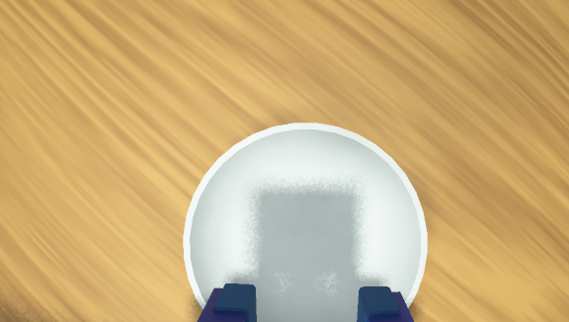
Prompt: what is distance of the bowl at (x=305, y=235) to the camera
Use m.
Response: 0.208

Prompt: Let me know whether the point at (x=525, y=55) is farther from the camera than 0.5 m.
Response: no

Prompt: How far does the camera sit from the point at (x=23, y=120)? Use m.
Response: 0.218

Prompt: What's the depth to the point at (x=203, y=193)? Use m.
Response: 0.191

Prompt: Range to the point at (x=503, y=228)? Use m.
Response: 0.212

